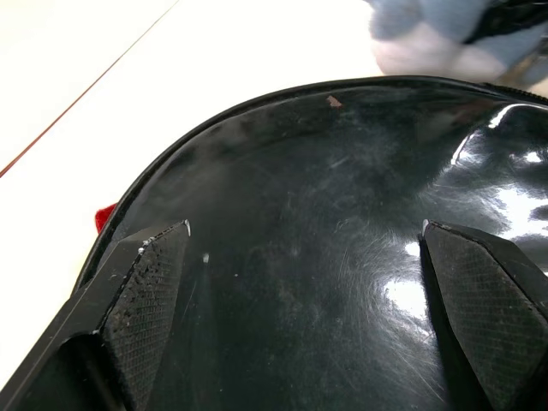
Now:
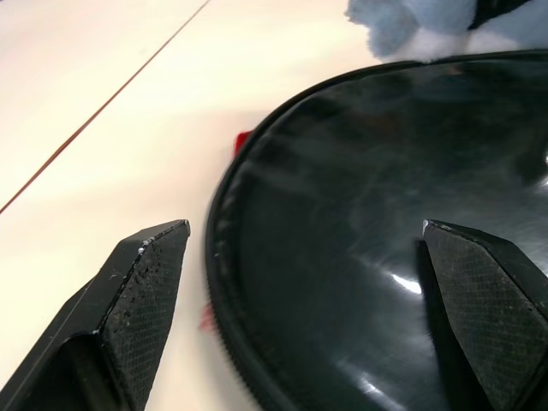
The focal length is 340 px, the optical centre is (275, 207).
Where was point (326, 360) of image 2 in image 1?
out of view
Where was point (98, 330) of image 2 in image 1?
on the gripper
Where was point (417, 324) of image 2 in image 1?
moved
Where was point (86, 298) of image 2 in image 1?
on the gripper
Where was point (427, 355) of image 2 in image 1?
moved
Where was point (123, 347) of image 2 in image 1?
on the gripper
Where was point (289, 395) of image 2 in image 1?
out of view
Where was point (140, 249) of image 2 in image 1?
on the gripper
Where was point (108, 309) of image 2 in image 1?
on the gripper
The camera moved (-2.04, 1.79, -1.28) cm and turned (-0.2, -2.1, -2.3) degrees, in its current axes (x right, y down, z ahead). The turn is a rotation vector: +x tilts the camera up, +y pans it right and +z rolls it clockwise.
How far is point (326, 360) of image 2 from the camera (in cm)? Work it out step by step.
Match in image 1: out of view, so can't triangulate
Depth by eye ≈ 8.4 cm
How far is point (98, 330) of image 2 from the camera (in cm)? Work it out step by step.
Match in image 1: it moves with the camera, so can't triangulate
Depth by eye ≈ 5.6 cm
